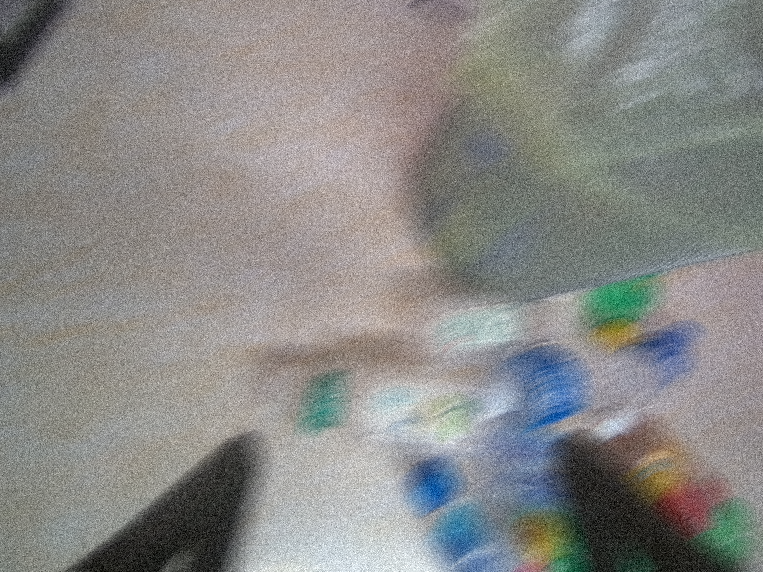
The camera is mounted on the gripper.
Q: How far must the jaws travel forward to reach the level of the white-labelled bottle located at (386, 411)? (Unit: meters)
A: Around 0.103 metres
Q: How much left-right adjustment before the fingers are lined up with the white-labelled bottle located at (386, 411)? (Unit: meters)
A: Left: 0.010 metres
